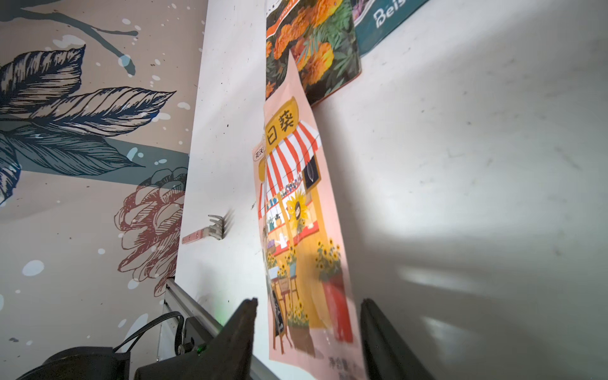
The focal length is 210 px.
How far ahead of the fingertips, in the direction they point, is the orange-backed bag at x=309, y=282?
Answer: I'd say 1.4 cm.
